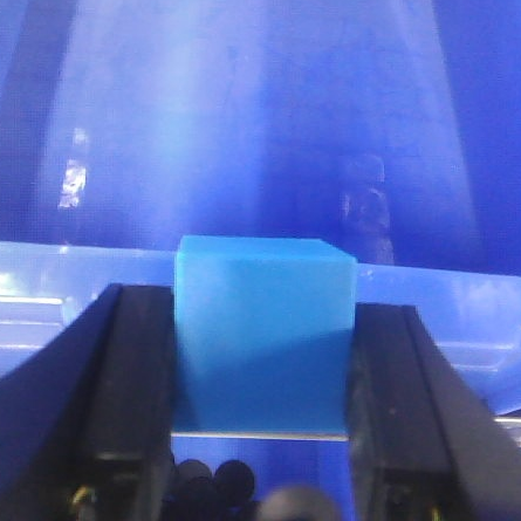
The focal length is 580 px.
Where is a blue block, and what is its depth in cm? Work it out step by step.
Position in the image: (265, 304)
Opposite edges: (178, 333), (350, 336)
Span in the image = √((350 - 178)² + (336 - 333)²) = 172 px
Actual span ≈ 3.1 cm
Distance = focal length × actual span / span in the image = 580 × 3.1 / 172 = 10.5 cm
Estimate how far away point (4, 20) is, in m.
0.38
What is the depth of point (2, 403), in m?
0.07
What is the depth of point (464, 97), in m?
0.41
